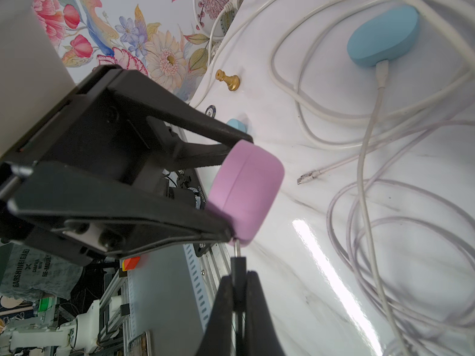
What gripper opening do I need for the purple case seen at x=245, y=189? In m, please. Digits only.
0.027
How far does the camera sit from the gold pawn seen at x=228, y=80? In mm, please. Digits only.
397
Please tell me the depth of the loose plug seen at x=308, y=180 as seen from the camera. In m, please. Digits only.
0.260
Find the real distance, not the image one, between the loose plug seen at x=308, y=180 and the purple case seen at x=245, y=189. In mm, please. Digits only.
199
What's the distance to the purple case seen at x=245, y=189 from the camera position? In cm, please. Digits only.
8.5
